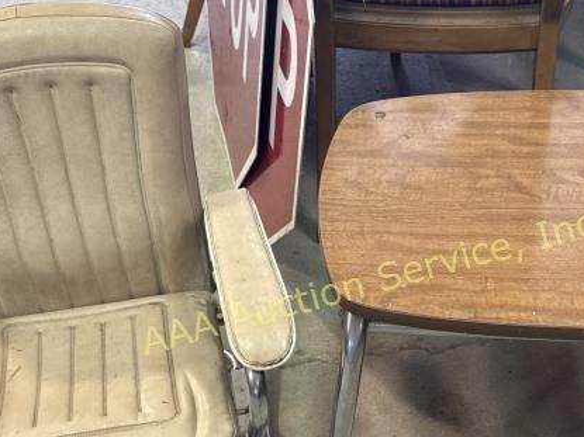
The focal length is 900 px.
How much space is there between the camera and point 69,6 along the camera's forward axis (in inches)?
43.9

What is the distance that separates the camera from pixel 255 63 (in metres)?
1.58

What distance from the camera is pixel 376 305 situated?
1.00 meters

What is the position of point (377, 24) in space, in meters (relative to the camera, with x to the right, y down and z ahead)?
(0.17, -0.36, 1.73)

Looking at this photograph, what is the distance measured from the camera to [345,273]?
1047 mm

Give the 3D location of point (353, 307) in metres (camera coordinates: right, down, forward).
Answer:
(0.07, 0.10, 1.02)

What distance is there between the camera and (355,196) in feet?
3.81

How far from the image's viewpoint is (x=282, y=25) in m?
1.45

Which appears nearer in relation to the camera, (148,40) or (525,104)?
(148,40)

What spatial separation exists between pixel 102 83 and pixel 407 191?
1.31ft

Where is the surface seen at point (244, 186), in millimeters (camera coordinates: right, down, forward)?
(-87, -58, 1716)

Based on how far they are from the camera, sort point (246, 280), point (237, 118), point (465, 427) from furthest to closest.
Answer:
point (237, 118) → point (465, 427) → point (246, 280)

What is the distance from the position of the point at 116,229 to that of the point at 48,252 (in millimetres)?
95

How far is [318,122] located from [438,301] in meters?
0.92

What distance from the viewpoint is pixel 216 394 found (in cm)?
113

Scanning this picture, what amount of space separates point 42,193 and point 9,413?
28 centimetres

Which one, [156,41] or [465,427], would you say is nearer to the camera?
[156,41]

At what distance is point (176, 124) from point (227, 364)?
32cm

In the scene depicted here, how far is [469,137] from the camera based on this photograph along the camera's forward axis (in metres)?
1.25

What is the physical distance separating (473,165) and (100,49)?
19.4 inches

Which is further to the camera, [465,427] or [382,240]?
[465,427]

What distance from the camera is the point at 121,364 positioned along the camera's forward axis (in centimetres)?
119

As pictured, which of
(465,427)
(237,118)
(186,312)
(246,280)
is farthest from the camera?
(237,118)
